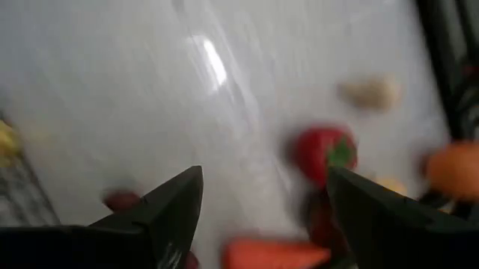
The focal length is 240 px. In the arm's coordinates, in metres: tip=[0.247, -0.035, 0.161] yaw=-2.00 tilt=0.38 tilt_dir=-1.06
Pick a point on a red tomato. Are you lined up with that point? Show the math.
Red tomato: pixel (325, 149)
Going straight down, the gripper lands at: (218, 144)
Error right in the picture ≈ 0.102 m
Error up in the picture ≈ -0.002 m
Picture right, in the arm's axes = (cos(yaw), sin(yaw)) = (cos(-2.00), sin(-2.00)) = (-0.416, -0.909)
Picture up, in the arm's axes = (-sin(yaw), cos(yaw)) = (0.909, -0.416)
Move = error right × picture right + error up × picture up = 0.102 × (-0.416, -0.909) + (-0.002) × (0.909, -0.416) = (-0.044, -0.092) m
Target = tip + move = (0.247, -0.035) + (-0.044, -0.092) = (0.203, -0.127) m
Distance to move = √((-0.044)² + (-0.092)²) = 0.102 m
Lined up (within 0.02 m)? 0.102 ≥ 0.02, so no
